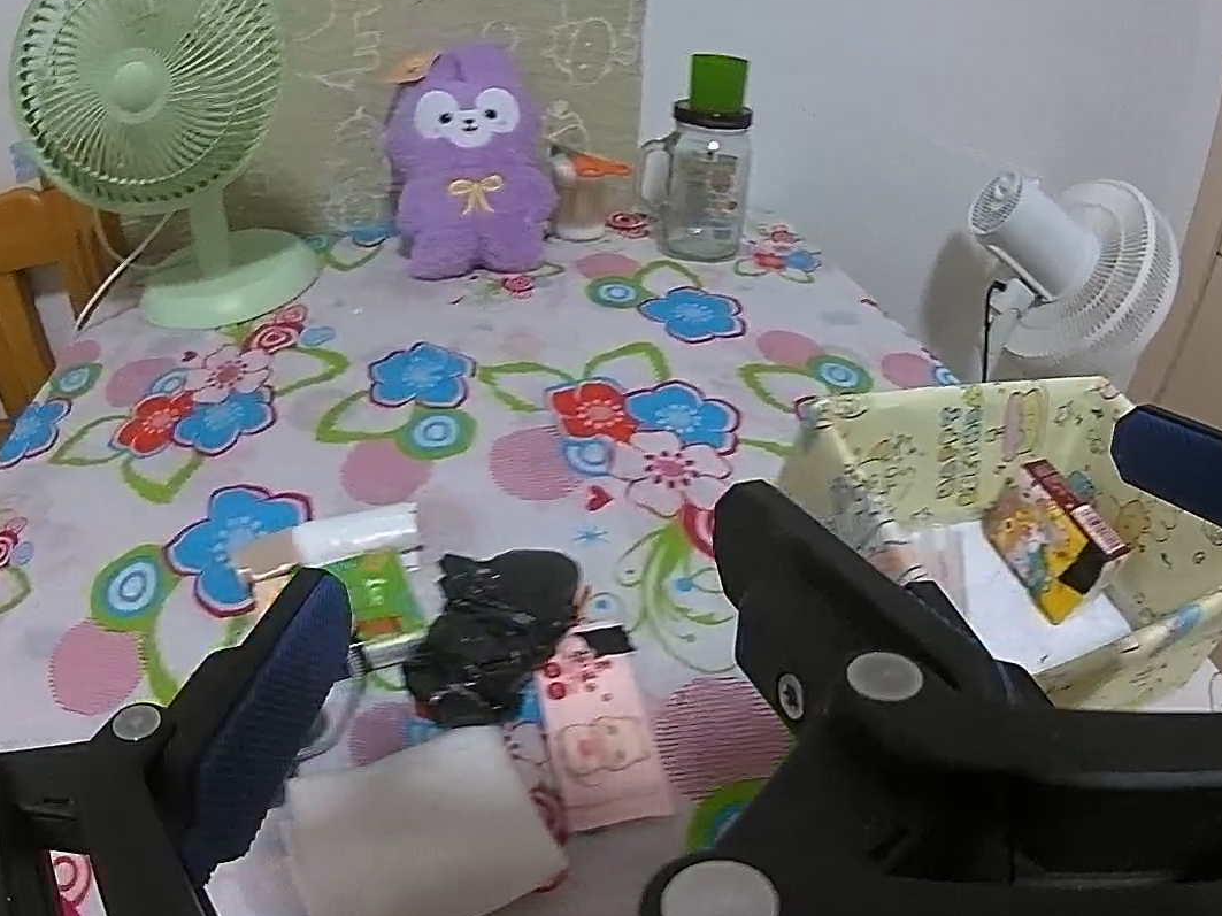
Question: Tell me how far it is between the green lid @ (716, 78) and the purple plush @ (467, 146). Roughly is fine. Reply in plain English.
Answer: I'd say 22 centimeters.

Question: Need depth of the purple plush from the camera. Roughly is fine. Reply in plain English.
Answer: That's 57 centimeters.

Question: What does the purple plush measure across? Roughly is fine. Reply in plain English.
Answer: Close to 13 centimeters.

Question: Tell me the distance from the camera to the white fan @ (1093, 260). Roughly is fine. Reply in plain English.
Answer: About 71 centimeters.

Question: What is the distance between the camera and the green desk fan @ (147, 63)? Roughly is fine. Reply in plain English.
Answer: The camera is 35 centimeters from the green desk fan @ (147, 63).

Question: How much distance separates the camera from the green lid? Roughly is fine. Reply in plain English.
Answer: The green lid sits about 57 centimeters away.

